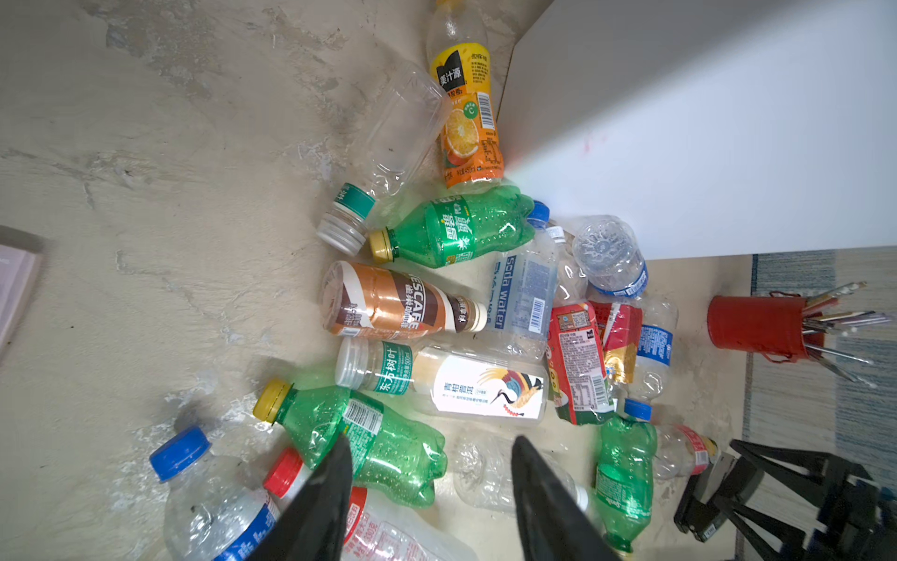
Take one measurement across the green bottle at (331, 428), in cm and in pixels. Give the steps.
True size ≈ 15.7 cm
Edge pixels: (259, 398), (442, 475)
Size in the image = √((442 - 259)² + (475 - 398)²) = 199 px
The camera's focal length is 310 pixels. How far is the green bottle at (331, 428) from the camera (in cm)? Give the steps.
Distance = focal length · true size / size in the image = 310 · 15.7 / 199 = 24.5 cm
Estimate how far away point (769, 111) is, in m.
0.18
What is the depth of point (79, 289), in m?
0.22
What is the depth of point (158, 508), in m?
0.23
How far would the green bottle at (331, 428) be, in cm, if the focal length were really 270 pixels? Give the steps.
Distance = focal length · true size / size in the image = 270 · 15.7 / 199 = 21.3 cm
